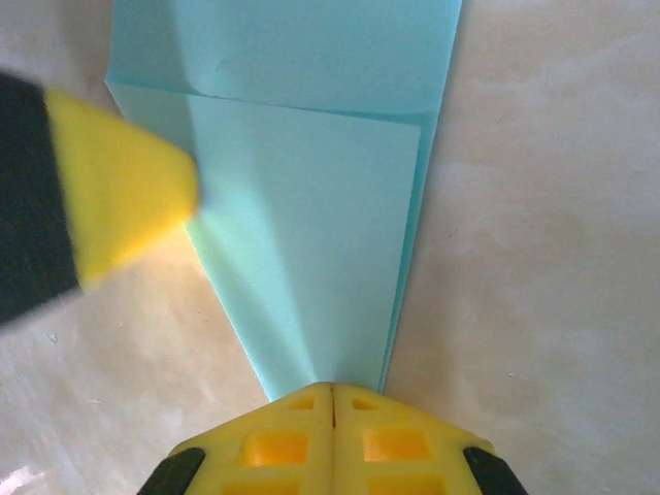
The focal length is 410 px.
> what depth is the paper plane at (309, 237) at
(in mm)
92 millimetres
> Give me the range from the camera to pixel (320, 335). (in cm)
9.4 centimetres
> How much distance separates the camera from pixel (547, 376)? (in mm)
71 millimetres
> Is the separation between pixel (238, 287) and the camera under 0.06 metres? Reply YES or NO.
NO
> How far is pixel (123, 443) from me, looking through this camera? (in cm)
14.6 centimetres
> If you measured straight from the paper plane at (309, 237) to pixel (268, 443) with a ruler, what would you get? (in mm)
43 millimetres
